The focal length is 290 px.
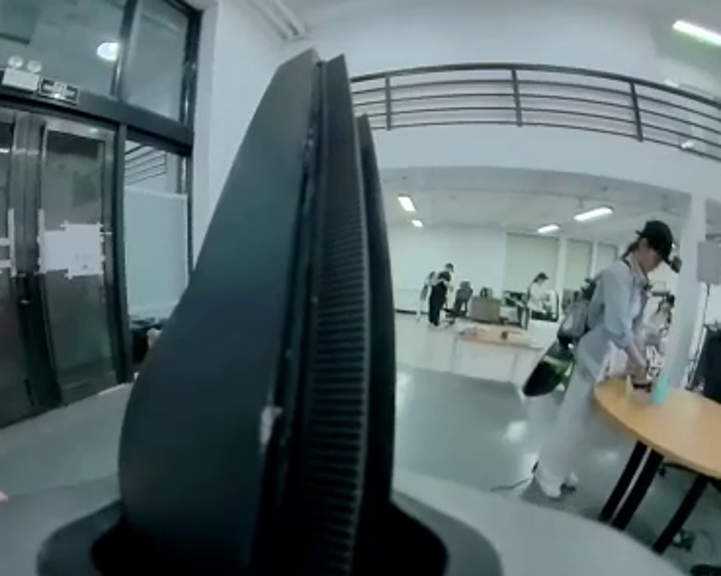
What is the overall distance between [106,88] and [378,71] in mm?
3218

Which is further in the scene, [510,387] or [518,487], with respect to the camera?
[510,387]

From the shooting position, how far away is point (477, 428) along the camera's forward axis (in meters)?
2.341

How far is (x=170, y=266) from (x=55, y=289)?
133.3cm

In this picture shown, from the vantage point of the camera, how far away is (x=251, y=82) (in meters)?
3.366

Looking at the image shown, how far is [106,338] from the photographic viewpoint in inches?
79.11

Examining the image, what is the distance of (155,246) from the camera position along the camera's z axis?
2575 mm

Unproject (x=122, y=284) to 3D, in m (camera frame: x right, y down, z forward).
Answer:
(-2.151, -0.082, 2.119)

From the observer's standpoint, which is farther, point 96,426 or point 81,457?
point 96,426

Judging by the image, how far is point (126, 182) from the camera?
2.191 m

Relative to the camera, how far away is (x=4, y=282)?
1.116 m

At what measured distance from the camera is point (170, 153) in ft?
8.812

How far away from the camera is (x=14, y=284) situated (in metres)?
1.192

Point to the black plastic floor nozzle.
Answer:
(276, 409)

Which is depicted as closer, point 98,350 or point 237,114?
point 98,350

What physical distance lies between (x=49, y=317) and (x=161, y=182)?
1.861m

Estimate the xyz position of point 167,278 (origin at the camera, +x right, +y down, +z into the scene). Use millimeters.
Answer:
(-2082, -147, 2751)

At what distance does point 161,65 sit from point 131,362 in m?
3.353
